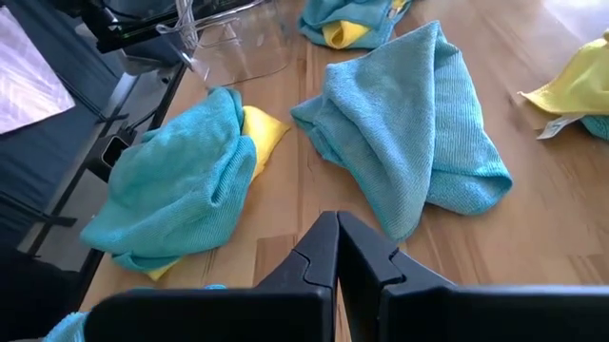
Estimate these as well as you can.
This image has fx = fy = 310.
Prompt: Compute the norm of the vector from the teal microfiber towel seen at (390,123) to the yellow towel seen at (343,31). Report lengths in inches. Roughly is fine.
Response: 9 inches

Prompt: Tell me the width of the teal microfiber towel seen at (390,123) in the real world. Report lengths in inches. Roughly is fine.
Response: 5 inches

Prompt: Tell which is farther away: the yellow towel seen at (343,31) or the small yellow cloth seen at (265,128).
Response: the yellow towel

